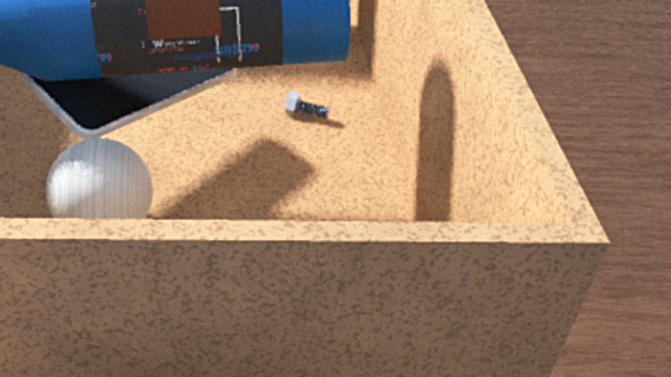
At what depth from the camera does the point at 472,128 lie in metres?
0.519

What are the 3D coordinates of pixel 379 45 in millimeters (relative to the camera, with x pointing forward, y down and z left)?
(749, -116, -35)

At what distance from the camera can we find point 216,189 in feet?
2.088

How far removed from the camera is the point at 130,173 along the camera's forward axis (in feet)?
1.803

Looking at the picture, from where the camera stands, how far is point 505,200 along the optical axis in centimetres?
46.7

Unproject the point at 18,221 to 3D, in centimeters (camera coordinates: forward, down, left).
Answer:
(34.7, 1.3, 12.3)

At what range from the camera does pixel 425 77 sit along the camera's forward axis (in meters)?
0.614

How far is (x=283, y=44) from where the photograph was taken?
0.545 meters

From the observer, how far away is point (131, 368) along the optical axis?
15.64 inches

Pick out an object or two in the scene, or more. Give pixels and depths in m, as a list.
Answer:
- bottle (133,12): 0.522 m
- bolt (304,106): 0.712 m

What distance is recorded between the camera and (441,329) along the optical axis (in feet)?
1.333
